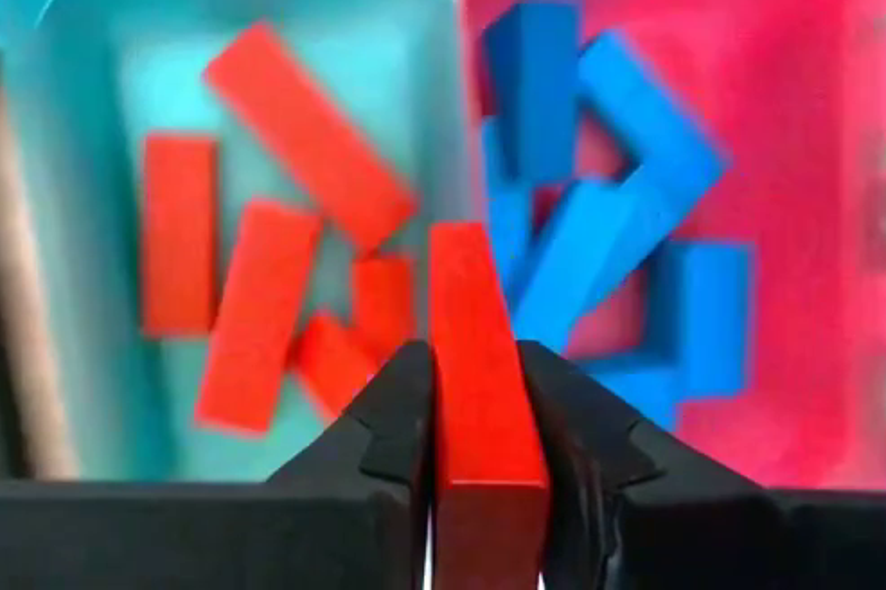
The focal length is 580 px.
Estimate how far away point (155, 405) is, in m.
0.233
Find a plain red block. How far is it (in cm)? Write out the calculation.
Location: (277, 232)
Opposite edges: (230, 427), (285, 205)
Apparent span = √((285 − 230)² + (427 − 205)²) = 229 px
Real span ≈ 8.9 cm
Depth = focal length × real span / apparent span = 580 × 8.9 / 229 = 22.5 cm
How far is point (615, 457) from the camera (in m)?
0.064
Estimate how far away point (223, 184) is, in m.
0.230
